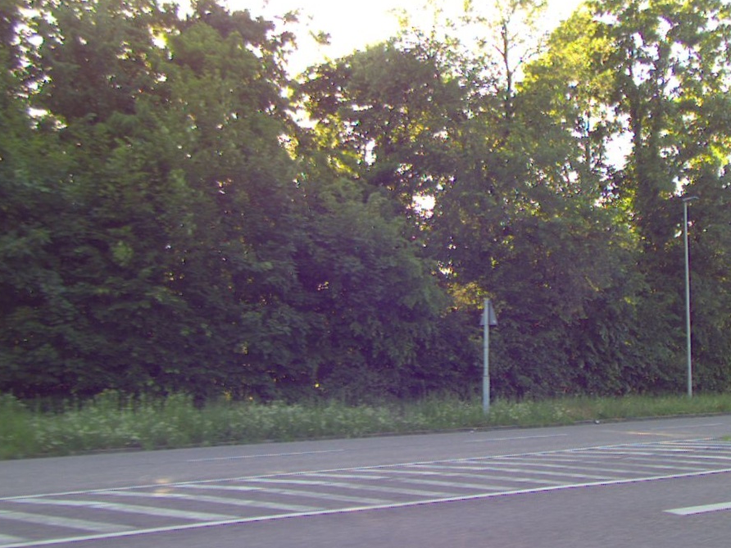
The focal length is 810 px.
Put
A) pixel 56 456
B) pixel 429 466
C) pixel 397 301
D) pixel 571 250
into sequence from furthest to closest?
1. pixel 571 250
2. pixel 397 301
3. pixel 56 456
4. pixel 429 466

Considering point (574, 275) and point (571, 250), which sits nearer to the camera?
point (574, 275)

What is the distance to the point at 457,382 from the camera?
91.2ft

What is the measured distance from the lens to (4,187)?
21326 millimetres

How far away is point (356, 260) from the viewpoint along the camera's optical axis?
24.3m

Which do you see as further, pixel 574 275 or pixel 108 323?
pixel 574 275

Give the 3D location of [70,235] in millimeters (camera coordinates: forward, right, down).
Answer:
(21911, -7799, -942)

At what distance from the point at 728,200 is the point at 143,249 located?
26.3 meters

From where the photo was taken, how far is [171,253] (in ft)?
72.6

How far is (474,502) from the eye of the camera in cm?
801

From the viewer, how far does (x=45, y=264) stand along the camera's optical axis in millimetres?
22138

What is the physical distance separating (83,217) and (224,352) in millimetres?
5233

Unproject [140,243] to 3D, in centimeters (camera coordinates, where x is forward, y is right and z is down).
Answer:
(2270, -619, -78)

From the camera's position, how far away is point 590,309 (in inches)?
1297

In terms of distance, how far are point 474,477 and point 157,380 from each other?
1486cm

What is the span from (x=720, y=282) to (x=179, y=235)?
27.3 meters

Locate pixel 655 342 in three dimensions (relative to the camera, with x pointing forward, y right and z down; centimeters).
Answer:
(3350, 1225, 280)

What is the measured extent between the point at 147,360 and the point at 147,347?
0.45 meters

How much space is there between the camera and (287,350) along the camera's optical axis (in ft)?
81.2

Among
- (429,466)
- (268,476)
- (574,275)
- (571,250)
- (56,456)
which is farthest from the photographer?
(571,250)

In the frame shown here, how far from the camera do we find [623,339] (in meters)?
33.5

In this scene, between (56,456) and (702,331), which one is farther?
(702,331)

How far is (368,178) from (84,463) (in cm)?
2242
